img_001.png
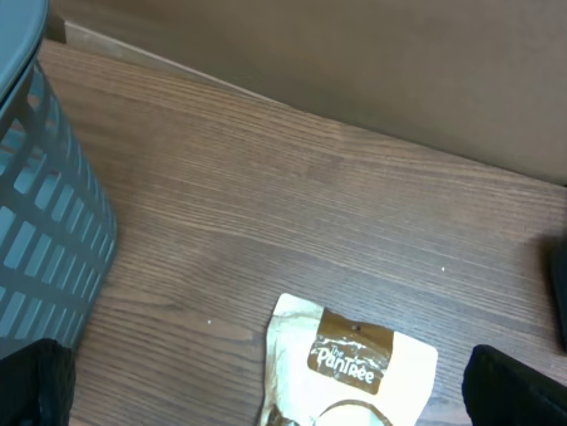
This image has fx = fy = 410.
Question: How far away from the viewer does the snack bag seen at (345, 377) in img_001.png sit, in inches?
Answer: 14.0in

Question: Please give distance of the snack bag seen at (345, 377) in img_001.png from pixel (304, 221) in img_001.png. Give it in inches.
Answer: 6.2in

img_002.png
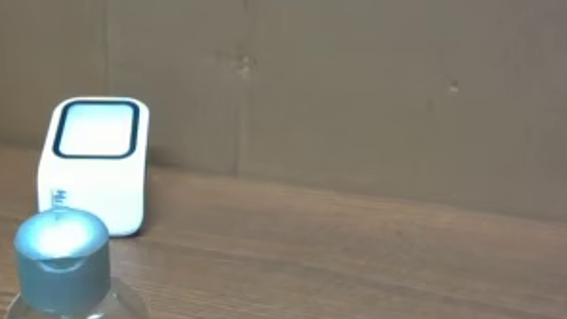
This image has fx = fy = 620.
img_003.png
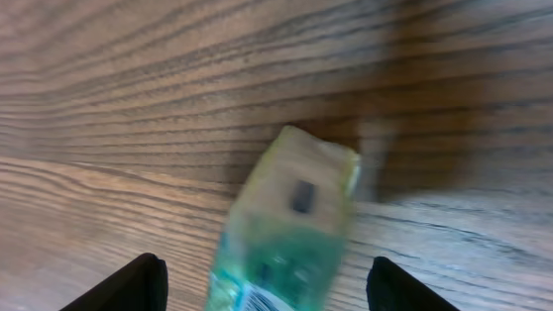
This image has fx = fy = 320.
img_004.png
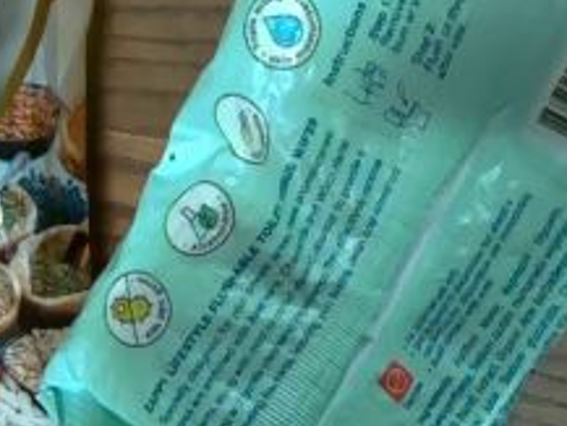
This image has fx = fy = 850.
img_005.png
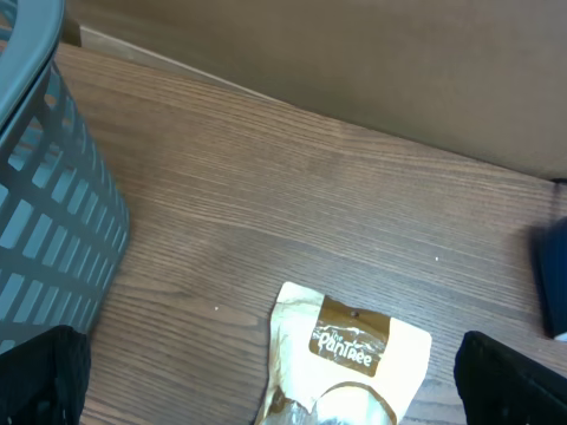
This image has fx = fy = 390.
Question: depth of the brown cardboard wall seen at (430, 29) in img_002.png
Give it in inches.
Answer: 22.7in

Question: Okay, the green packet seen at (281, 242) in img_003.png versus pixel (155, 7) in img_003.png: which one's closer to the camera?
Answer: the green packet seen at (281, 242) in img_003.png

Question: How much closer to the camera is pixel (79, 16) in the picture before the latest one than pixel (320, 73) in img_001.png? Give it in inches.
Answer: 11.1in

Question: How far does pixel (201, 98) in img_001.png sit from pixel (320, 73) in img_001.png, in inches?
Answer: 5.6in

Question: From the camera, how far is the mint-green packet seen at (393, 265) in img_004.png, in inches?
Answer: 5.3in

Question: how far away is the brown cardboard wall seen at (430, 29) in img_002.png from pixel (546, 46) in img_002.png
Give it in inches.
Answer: 3.7in

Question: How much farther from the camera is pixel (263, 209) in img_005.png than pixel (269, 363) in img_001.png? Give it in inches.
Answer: 2.7in

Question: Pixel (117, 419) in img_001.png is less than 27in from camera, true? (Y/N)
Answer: Y

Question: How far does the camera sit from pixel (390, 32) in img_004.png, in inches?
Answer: 4.9in

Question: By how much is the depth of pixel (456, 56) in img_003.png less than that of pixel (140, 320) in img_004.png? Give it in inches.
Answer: 2.3in

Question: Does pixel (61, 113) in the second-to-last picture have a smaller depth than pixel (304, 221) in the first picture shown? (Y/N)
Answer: Y

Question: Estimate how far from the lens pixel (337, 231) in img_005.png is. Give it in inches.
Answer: 16.8in

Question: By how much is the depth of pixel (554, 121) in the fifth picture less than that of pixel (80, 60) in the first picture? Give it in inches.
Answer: 4.1in

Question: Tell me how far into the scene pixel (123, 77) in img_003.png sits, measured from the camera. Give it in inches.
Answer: 5.3in

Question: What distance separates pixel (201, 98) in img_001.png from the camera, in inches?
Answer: 18.9in

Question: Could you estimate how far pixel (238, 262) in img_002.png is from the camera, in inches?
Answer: 19.4in

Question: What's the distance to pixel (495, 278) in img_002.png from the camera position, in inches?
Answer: 20.0in

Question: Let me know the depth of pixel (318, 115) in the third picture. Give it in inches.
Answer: 4.3in

